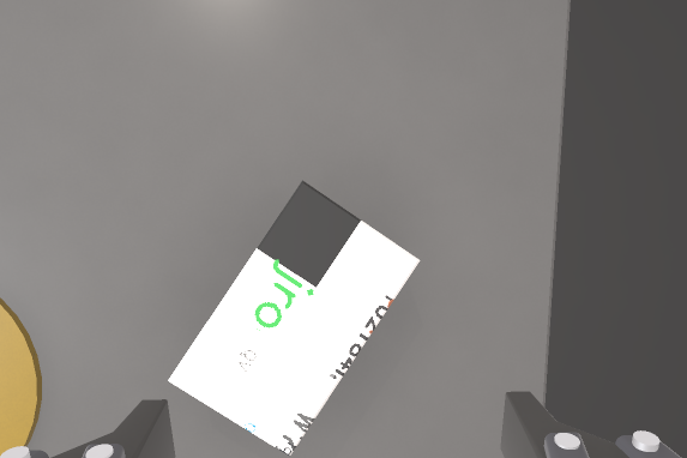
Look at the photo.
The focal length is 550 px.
**Question:** In the wrist view, how should the gripper be shifted to sit in line with the box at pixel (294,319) in cm?
**Answer:** 1.5 cm left; 0.1 cm up

**Question:** Move the jaws to point at the spot at pixel (38,60): how far each way in cm?
**Answer:** 11.3 cm left; 8.0 cm up

**Question:** is the gripper right of the spot at pixel (474,333)
**Answer:** Nope

**Question:** How much does the wrist need to advance for the fingertips to be even with the box in cm?
**Answer:** 5.7 cm

**Question:** How much lateral travel brings the tool tip in line with the spot at pixel (465,354) in cm?
**Answer:** 5.1 cm right

